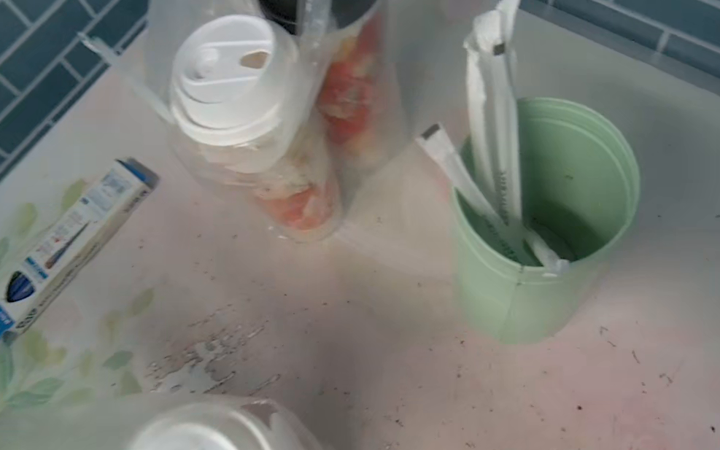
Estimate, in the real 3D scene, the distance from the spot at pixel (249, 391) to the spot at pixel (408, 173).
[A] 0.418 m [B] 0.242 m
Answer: B
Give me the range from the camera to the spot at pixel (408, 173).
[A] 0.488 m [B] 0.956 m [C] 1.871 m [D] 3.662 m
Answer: A
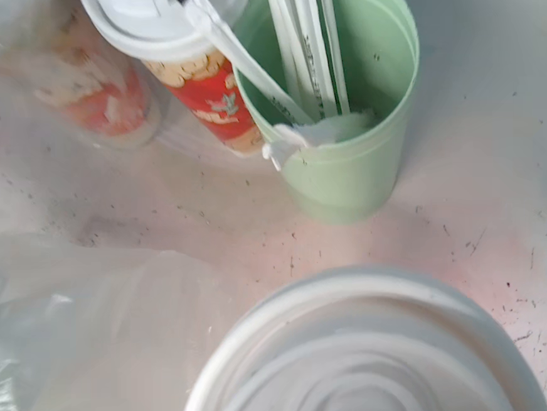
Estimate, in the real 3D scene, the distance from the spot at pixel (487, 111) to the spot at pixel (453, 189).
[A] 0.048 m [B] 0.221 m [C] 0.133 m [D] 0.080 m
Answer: D
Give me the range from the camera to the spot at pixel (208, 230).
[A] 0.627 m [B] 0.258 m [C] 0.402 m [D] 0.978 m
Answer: C
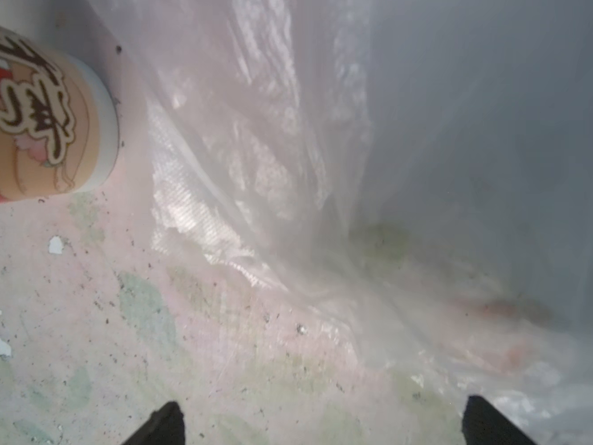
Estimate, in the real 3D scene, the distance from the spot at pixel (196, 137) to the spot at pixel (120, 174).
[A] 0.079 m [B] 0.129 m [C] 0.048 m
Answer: C
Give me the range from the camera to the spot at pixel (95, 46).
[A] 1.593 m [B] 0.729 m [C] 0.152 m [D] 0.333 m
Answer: C
